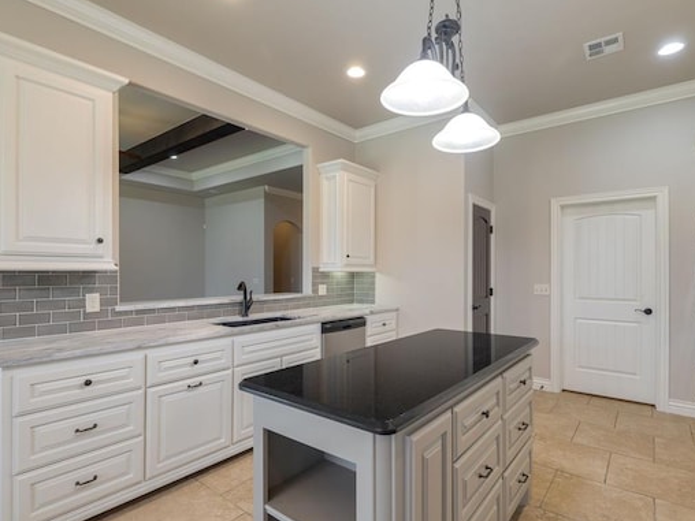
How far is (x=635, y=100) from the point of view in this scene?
3.57 metres

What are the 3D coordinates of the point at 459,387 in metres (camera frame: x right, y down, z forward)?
(0.41, 0.46, 1.37)

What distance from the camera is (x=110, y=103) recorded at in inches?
94.4

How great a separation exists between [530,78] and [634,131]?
4.23 ft

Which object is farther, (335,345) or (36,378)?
(335,345)

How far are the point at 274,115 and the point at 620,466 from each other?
402 centimetres

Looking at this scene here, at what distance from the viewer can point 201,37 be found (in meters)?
2.82

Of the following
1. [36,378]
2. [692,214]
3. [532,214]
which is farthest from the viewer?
[532,214]

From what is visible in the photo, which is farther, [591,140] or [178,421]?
[591,140]

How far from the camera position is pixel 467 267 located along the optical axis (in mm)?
3875

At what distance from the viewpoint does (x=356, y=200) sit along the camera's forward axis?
4274 millimetres

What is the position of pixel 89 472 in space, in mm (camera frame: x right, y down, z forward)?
(-1344, 1109, 2074)

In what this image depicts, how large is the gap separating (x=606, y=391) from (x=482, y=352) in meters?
2.96

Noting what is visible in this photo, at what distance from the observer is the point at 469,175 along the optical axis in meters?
3.96

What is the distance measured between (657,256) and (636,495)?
2.30 metres

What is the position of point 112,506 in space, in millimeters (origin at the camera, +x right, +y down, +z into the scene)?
(-1276, 1344, 2161)

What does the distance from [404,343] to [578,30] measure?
8.25ft

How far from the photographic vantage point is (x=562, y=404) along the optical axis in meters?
3.74

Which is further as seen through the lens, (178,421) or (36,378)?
(178,421)

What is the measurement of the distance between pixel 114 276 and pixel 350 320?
6.46 ft

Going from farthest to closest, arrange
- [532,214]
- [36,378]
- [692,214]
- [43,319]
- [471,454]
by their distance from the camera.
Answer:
[532,214] > [692,214] > [43,319] > [36,378] > [471,454]

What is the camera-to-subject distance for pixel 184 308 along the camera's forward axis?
307 centimetres

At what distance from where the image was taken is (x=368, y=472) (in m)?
1.11
